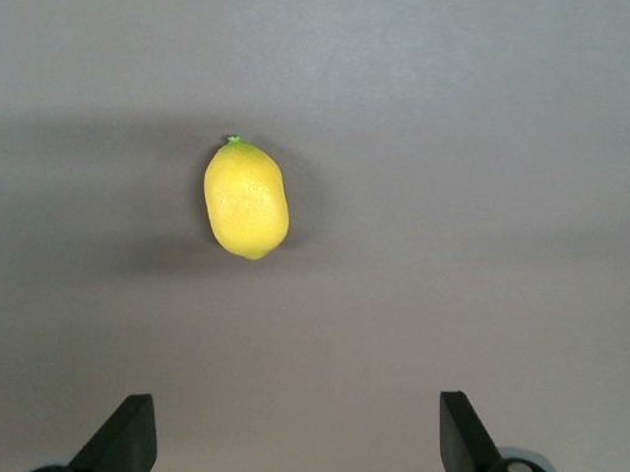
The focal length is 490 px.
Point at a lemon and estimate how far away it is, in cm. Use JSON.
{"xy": [245, 199], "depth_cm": 33.1}
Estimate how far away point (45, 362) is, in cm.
40.6
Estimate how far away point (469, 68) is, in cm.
37.7
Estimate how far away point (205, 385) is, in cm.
42.9
